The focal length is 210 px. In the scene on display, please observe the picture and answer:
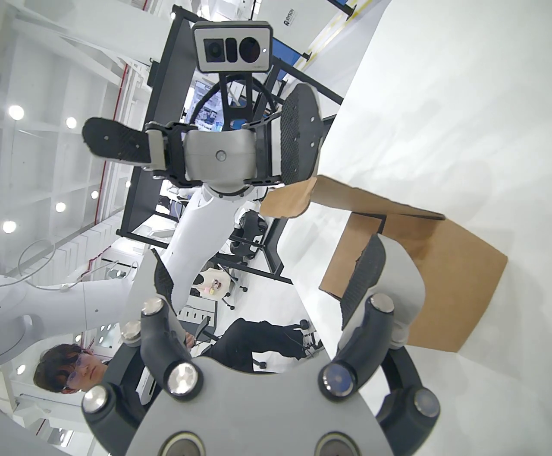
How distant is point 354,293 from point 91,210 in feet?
21.301

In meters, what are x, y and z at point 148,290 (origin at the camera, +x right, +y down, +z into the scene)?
(-0.050, 0.025, 0.088)

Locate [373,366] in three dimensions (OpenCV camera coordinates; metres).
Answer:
(0.031, 0.040, 0.061)

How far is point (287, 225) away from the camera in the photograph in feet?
1.688

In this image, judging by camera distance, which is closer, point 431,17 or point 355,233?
point 355,233

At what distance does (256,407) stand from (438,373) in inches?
7.06

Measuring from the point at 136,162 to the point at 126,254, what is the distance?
5442 millimetres

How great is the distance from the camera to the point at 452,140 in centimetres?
20.0

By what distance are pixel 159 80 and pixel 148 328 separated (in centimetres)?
81.5

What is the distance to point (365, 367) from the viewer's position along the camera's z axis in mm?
60

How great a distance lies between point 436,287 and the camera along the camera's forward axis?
12.8 centimetres

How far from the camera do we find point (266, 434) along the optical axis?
1.96 inches

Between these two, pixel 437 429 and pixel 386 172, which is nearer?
pixel 437 429

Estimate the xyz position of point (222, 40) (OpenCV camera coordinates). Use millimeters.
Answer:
(-38, -158, 165)

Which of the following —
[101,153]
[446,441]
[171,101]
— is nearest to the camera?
[101,153]

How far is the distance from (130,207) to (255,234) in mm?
1431

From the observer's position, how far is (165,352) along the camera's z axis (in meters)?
0.064

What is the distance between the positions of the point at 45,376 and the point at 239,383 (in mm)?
1128

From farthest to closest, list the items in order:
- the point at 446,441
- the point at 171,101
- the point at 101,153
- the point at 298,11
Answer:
1. the point at 298,11
2. the point at 171,101
3. the point at 446,441
4. the point at 101,153

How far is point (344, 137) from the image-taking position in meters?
0.401

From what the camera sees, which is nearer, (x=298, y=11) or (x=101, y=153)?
(x=101, y=153)

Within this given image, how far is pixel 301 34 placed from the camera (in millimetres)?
2679

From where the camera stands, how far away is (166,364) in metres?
0.061
